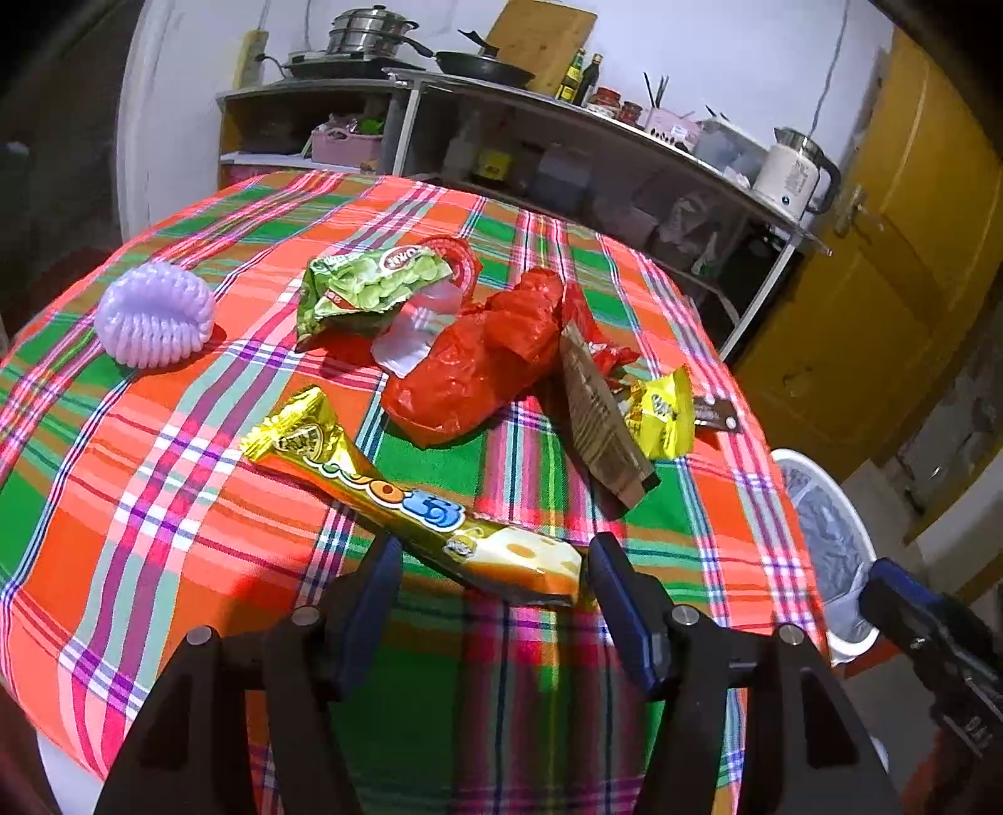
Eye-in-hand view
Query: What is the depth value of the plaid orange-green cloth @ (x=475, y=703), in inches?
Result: 4 inches
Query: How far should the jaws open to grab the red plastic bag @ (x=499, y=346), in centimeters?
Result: 4 centimeters
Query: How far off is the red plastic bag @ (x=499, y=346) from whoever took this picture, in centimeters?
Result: 14 centimeters
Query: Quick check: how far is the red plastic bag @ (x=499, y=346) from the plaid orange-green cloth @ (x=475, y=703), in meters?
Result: 0.12 meters
